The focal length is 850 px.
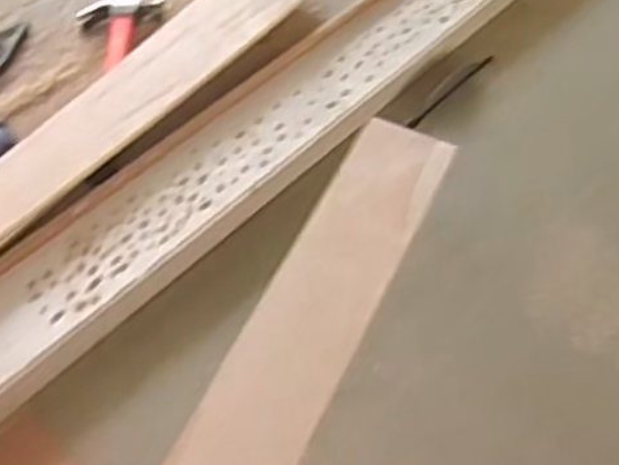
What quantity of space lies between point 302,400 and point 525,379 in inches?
10.24

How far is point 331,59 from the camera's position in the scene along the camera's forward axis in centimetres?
90.4

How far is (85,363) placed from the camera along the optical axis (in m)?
0.706

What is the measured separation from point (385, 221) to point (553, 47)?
0.439 meters

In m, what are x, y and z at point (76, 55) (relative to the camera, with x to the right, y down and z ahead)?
(-0.260, -0.197, 0.921)

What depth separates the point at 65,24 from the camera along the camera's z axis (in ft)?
3.143

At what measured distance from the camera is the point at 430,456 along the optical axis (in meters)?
0.686

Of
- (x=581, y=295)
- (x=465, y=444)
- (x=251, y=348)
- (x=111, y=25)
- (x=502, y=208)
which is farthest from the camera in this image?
(x=111, y=25)

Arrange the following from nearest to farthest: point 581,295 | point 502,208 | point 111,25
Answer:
point 581,295
point 502,208
point 111,25

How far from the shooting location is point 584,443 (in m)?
0.695

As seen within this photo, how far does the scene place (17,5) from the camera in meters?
0.994

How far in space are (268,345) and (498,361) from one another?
264mm

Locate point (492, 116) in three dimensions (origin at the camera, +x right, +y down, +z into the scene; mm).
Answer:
(194, -123, 908)

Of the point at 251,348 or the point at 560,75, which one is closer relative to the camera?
the point at 251,348

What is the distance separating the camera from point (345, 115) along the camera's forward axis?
33.84 inches

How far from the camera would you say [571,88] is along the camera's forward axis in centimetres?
90.9

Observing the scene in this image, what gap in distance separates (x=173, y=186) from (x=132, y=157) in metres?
0.055

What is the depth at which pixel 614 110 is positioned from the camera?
887mm

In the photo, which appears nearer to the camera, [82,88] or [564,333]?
[564,333]

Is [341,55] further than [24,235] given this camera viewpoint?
Yes

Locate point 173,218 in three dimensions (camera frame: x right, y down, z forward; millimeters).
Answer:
(-126, -13, 784)

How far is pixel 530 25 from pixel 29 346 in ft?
2.065

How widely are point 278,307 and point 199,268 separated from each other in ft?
0.640
